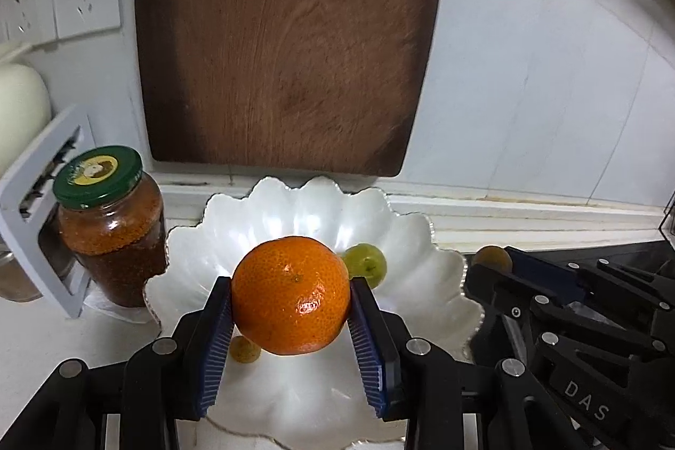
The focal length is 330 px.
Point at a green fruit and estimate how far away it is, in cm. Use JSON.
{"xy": [363, 258], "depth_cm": 30.1}
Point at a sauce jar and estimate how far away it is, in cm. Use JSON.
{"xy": [112, 206], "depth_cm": 22.9}
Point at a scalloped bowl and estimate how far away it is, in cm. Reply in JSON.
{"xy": [307, 403], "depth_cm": 23.1}
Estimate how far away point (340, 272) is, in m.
0.113
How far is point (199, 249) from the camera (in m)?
0.304
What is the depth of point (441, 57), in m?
0.284
